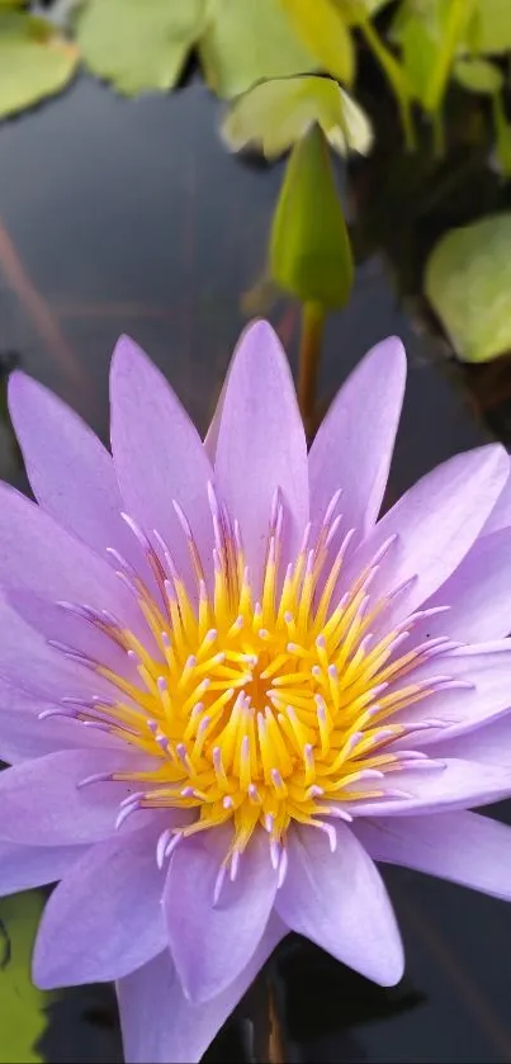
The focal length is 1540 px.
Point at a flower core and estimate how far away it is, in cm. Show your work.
Position in the image: (261, 685)
Edge pixels: (90, 780), (425, 613)
Size in the image = √((425 - 90)² + (780 - 613)²) = 374 px
True size ≈ 6.7 cm
Distance = focal length × true size / size in the image = 1540 × 6.7 / 374 = 27.6 cm
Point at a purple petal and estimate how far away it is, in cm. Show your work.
Position in the image: (261, 443)
Edge pixels: (259, 321), (259, 575)
Size in the image = 575 - 321 = 254 px
True size ≈ 4.6 cm
Distance = focal length × true size / size in the image = 1540 × 4.6 / 254 = 27.9 cm
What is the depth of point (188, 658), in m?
0.274
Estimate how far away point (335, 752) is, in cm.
27.1
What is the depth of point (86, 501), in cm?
27.7
